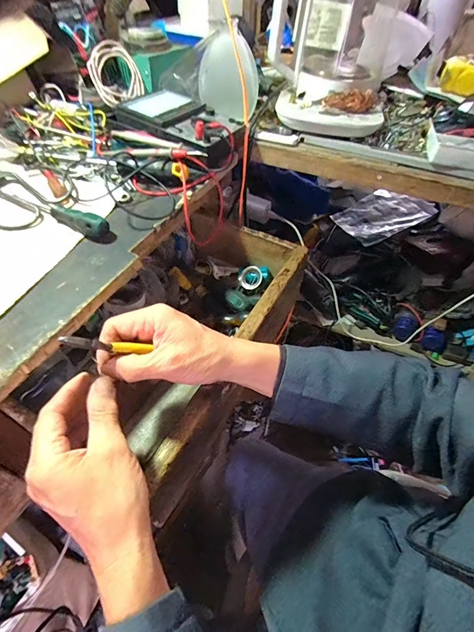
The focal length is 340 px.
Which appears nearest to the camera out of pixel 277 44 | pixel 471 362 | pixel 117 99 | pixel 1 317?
pixel 1 317

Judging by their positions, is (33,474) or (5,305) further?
(5,305)

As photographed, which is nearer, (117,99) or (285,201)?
(117,99)

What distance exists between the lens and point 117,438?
0.265 metres

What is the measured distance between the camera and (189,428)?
34.3 centimetres

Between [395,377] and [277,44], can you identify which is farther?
[277,44]

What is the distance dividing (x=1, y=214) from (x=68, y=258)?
0.119 meters

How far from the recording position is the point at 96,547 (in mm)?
237

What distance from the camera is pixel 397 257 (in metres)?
0.808

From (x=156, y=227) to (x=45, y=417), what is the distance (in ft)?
0.807

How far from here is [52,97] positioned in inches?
20.58

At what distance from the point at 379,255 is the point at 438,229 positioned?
0.165 metres

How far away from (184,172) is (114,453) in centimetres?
35.2

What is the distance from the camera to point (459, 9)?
5.600 feet

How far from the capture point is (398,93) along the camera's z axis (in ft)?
1.923

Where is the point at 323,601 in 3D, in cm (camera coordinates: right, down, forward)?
(9.4, 31.2, 37.5)

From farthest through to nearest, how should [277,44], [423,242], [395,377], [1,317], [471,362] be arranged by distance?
[423,242]
[471,362]
[277,44]
[395,377]
[1,317]

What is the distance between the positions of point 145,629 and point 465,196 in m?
0.585

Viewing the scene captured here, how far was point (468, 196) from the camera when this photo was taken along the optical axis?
1.555 ft

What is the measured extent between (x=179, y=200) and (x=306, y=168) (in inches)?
8.63

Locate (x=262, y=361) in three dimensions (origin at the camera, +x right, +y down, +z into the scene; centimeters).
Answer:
(2.5, 4.5, 33.7)

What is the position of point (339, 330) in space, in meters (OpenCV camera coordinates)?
(0.237, 0.034, 0.788)

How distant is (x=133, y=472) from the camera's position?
25.9 centimetres
